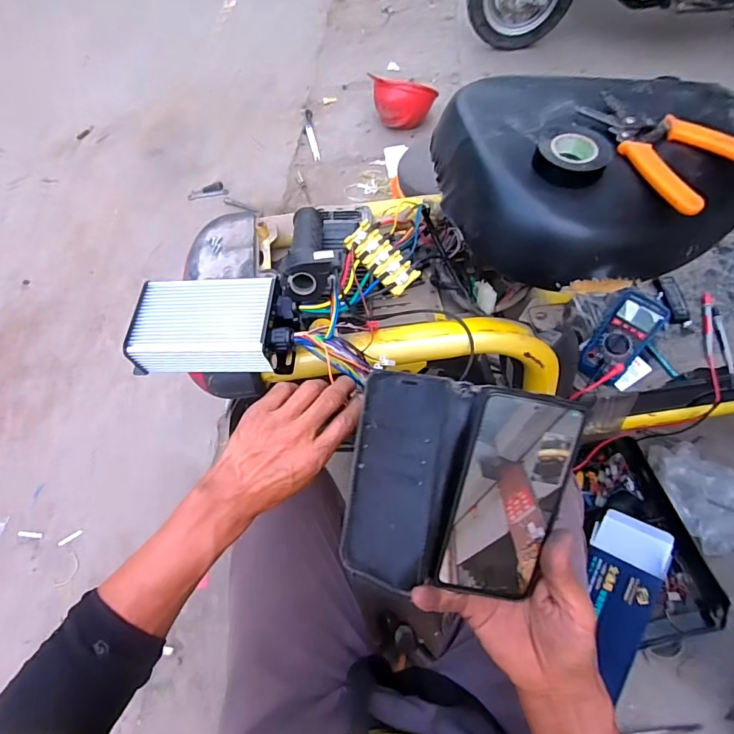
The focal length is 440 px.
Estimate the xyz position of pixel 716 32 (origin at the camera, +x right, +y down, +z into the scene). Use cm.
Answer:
(108.5, -104.1, 143.4)

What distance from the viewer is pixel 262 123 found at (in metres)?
1.62

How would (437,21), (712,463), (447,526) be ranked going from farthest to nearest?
1. (437,21)
2. (712,463)
3. (447,526)

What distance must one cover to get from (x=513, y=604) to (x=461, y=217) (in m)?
0.34

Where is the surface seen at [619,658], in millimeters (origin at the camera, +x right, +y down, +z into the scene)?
(398, 461, 709)

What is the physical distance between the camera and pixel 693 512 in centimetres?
86.5

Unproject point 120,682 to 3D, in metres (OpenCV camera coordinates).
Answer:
(-0.194, 0.248, 0.335)

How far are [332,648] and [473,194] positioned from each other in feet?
1.67

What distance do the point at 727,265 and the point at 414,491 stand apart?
2.416 feet

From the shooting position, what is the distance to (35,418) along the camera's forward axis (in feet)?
3.69

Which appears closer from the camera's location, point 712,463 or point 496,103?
point 496,103

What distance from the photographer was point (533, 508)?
0.33 meters

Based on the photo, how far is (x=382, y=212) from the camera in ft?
1.90

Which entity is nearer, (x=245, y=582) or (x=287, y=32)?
(x=245, y=582)

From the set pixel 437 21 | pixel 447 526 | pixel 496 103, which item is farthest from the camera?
pixel 437 21

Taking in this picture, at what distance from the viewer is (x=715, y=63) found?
1450mm

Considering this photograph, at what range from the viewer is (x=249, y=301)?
50.5cm

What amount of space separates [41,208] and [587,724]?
1928 mm

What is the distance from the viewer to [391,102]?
1.47 metres

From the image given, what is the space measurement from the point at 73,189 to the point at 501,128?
66.07 inches

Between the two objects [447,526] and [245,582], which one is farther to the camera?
[245,582]

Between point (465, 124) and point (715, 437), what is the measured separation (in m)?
0.88

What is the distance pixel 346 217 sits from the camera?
0.56 metres
